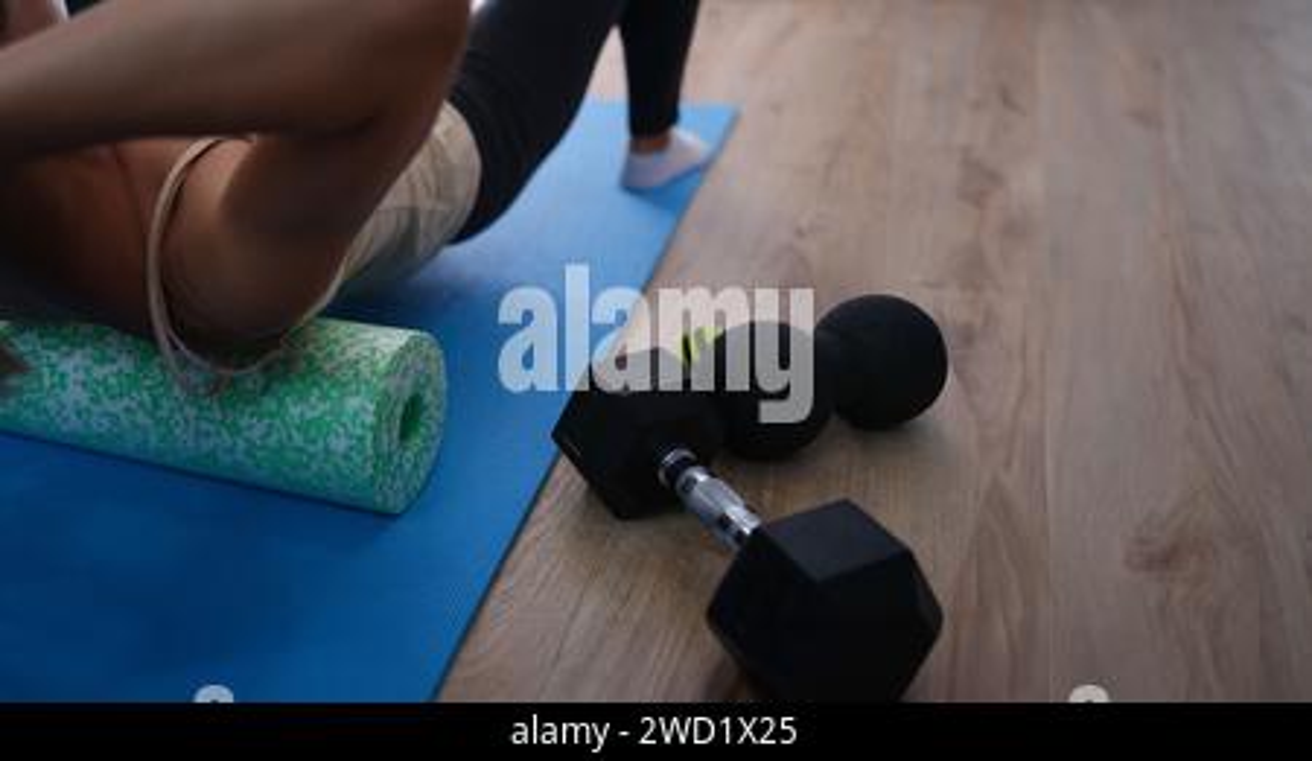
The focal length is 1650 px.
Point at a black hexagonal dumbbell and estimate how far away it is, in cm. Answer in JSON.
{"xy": [779, 570], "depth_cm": 95.8}
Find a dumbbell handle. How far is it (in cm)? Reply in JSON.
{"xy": [709, 500], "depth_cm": 105.4}
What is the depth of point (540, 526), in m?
1.141
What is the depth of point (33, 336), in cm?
114.2
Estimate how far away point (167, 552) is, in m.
1.106
